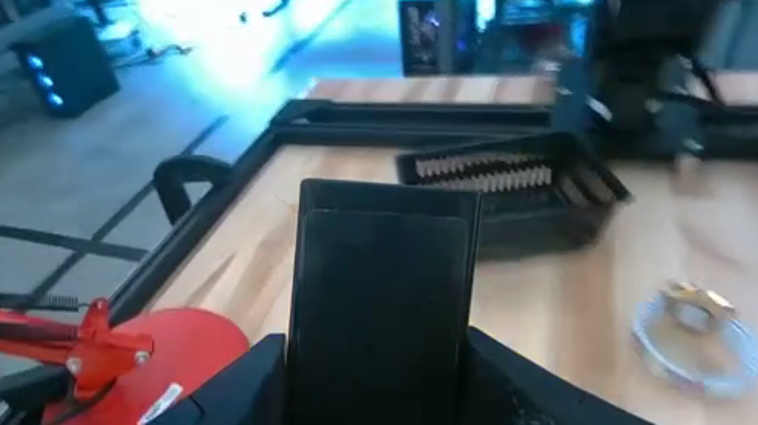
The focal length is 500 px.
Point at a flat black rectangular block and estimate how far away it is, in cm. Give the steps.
Pixel: (385, 336)
Edge pixels: (289, 332), (460, 347)
Size in the image = √((460 - 289)² + (347 - 332)²) = 172 px
Physical size ≈ 3.2 cm
Distance from the camera = focal length · physical size / size in the image = 500 · 3.2 / 172 = 9.3 cm
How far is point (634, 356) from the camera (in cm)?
31.1
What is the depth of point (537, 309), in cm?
35.2
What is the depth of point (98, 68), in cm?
329.9
